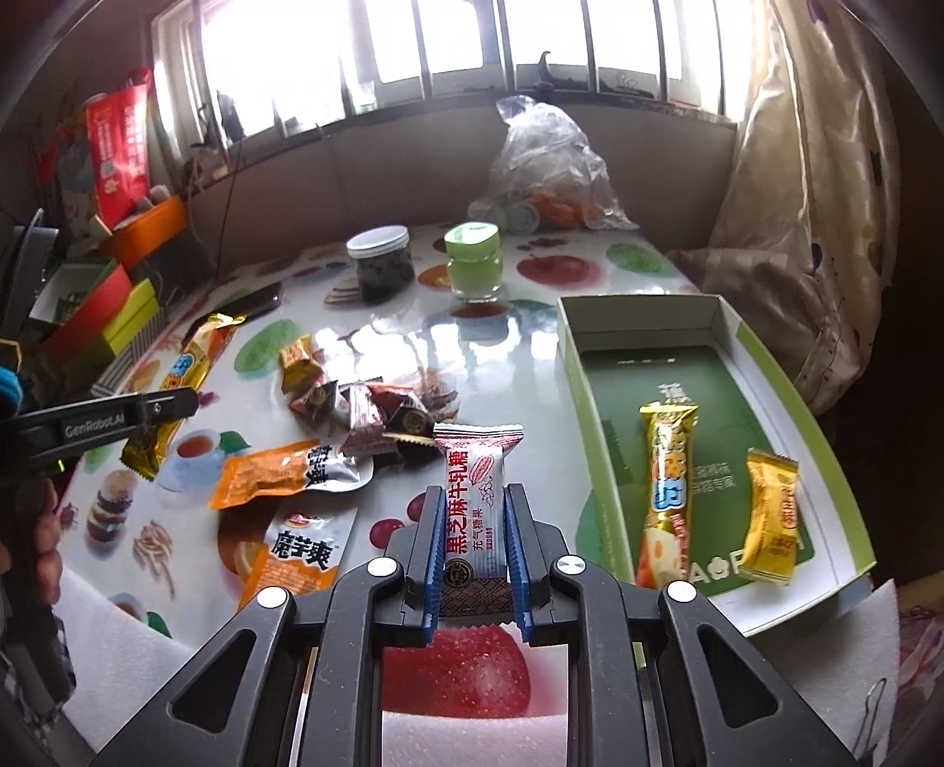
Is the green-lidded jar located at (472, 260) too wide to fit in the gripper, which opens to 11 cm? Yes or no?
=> no
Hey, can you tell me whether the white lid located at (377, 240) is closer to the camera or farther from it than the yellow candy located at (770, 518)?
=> farther
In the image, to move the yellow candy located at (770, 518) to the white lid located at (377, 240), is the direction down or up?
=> up
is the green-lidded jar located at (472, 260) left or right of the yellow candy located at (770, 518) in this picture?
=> left
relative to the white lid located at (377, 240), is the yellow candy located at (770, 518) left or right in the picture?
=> right
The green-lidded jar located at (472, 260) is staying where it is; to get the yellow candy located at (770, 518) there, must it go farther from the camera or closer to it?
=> farther
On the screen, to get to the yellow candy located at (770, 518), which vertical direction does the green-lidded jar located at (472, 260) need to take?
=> down
